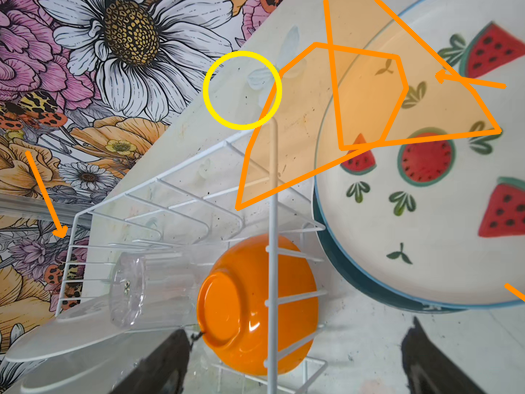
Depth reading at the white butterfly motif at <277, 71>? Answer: I'd estimate 13.8 inches.
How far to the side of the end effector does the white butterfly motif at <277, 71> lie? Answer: Looks like 0.8 inches to the left.
